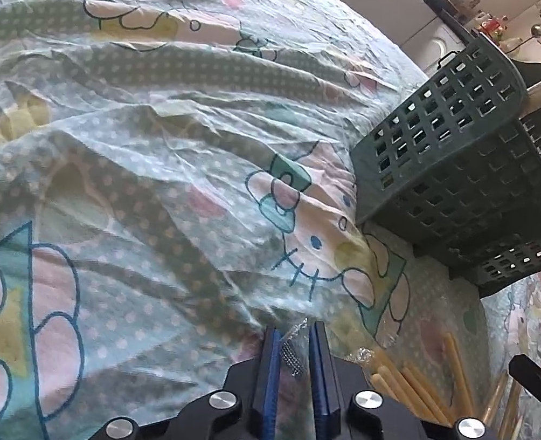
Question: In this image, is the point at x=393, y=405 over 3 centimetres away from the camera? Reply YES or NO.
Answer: YES

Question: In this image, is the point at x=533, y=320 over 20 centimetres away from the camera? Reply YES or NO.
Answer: YES

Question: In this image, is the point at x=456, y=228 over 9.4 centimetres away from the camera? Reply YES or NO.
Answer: YES

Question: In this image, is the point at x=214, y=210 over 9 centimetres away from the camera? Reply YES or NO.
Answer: YES

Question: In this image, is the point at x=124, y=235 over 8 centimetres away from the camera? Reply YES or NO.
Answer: YES

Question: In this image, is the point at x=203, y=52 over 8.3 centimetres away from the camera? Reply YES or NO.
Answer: YES

